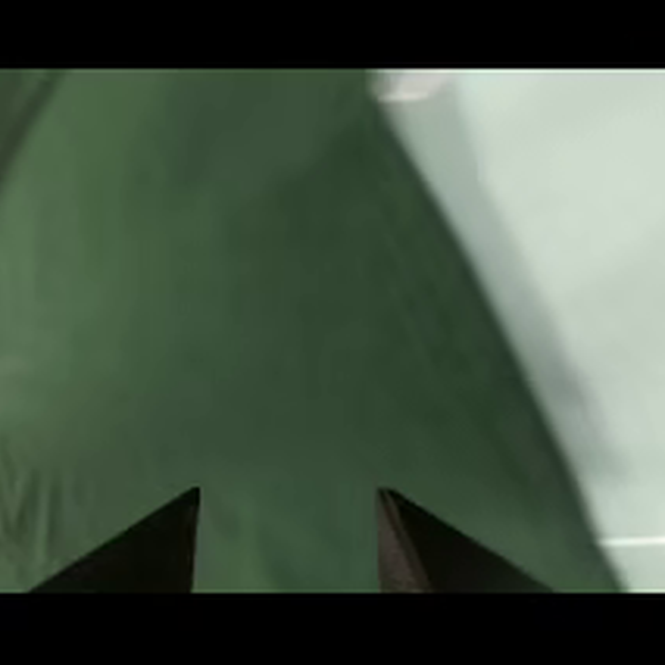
If you stretched a string from the spot at pixel column 463, row 182 straight to the spot at pixel column 650, row 304, how long would it be? 50 mm.
How much distance separates the camera from the spot at pixel column 629, row 213? 154 mm.
Estimate depth: the spot at pixel column 463, row 182. 176 mm.
Is the spot at pixel column 660, row 335 at less than 78 mm from the camera? No.
The spot at pixel column 485, row 101 from the spot at pixel column 419, row 179, distance? 24 mm.
What's the distance from my viewpoint to the spot at pixel column 650, row 304? 157 mm.
Estimate the distance between the camera and the spot at pixel column 419, row 179. 183 mm.
Measure the spot at pixel column 660, row 335 to the spot at pixel column 629, row 213, straight line. 27 mm.
